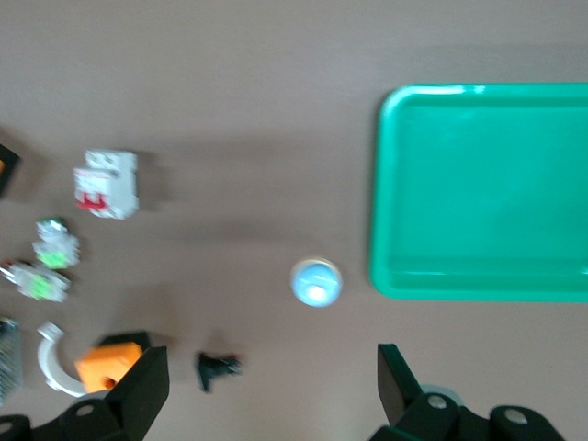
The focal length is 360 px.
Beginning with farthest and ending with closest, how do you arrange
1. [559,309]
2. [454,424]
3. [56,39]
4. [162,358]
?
[559,309] → [56,39] → [162,358] → [454,424]

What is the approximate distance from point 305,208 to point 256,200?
0.064 meters

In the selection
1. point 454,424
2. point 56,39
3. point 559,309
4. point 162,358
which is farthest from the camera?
point 559,309

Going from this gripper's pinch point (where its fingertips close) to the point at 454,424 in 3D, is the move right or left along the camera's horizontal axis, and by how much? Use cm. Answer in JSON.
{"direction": "right", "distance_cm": 5.4}

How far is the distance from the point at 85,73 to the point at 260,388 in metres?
0.496

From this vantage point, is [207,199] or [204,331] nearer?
[207,199]

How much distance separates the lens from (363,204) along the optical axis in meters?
0.455

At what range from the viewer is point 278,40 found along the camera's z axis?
0.402m

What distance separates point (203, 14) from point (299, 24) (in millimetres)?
108

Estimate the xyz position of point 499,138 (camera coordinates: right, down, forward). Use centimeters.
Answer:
(24.4, -10.1, 42.4)

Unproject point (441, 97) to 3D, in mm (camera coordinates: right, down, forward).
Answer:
(163, -139, 397)

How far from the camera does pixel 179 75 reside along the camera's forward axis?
418 mm

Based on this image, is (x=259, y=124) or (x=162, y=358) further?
(x=259, y=124)

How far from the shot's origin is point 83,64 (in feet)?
1.372

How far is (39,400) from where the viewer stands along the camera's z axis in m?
0.577

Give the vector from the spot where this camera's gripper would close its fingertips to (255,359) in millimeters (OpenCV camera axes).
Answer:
(-50, 148, 371)

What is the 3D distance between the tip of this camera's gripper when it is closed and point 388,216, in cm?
30.7

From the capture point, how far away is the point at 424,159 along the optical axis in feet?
1.429

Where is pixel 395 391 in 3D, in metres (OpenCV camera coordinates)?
(0.034, 0.058, 0.121)

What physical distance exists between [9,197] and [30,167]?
57 millimetres

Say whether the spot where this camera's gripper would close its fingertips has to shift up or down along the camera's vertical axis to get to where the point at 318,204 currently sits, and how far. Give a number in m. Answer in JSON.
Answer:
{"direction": "up", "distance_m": 0.082}

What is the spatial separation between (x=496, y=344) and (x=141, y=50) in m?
0.610

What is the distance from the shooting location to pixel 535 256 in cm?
46.6

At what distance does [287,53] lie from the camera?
15.96 inches

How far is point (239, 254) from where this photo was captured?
0.484 meters

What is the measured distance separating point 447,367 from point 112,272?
1.665 feet
